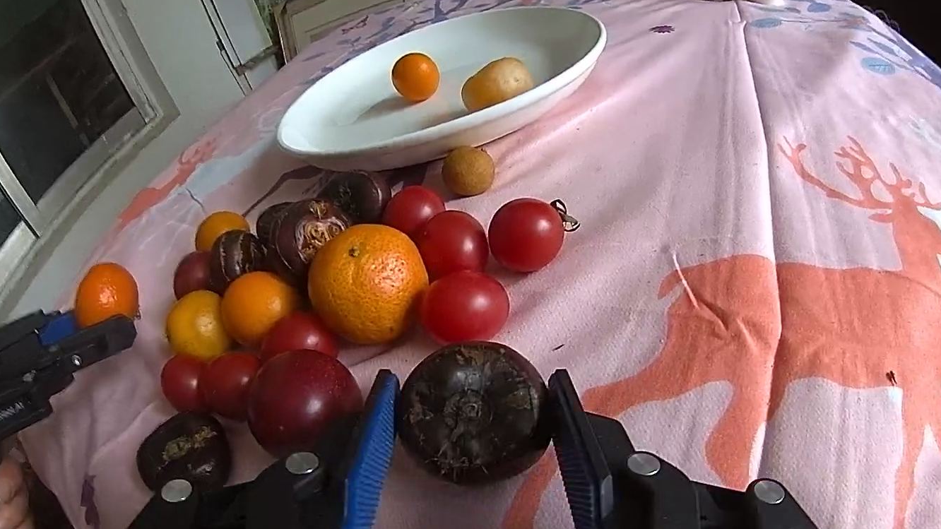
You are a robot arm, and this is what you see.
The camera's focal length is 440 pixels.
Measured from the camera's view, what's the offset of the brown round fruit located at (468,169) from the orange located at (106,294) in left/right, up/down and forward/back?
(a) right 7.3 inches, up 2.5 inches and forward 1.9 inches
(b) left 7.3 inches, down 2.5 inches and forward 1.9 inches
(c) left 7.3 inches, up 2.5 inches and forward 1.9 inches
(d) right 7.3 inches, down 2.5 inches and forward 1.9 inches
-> (a)
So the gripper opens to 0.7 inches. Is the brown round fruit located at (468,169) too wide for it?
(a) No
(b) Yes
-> (b)
